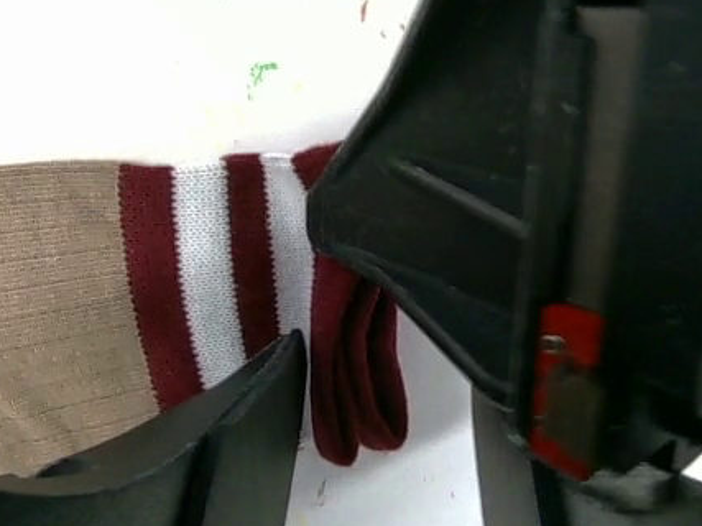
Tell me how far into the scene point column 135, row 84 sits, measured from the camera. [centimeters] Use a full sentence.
From the viewpoint of this photo, point column 135, row 84 is 14.6 centimeters away.
